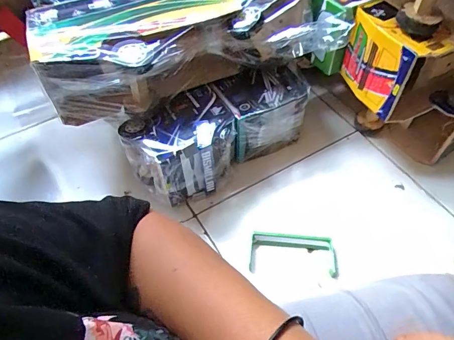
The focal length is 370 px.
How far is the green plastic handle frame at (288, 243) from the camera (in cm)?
63.3
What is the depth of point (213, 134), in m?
0.626
